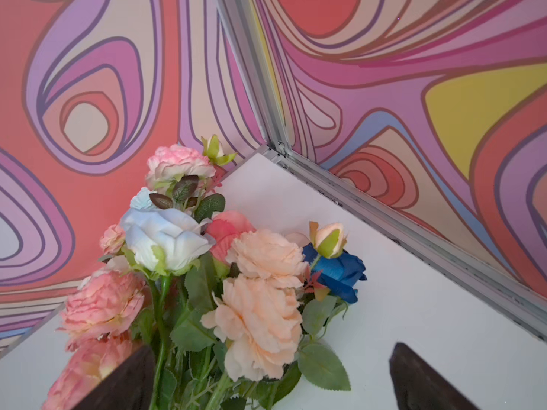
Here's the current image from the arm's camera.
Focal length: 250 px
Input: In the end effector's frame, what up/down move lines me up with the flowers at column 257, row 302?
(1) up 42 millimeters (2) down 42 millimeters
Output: 2
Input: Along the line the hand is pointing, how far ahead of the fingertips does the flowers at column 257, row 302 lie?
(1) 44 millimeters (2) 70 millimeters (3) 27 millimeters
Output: 2
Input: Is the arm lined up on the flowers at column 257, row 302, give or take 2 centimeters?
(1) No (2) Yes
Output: 1
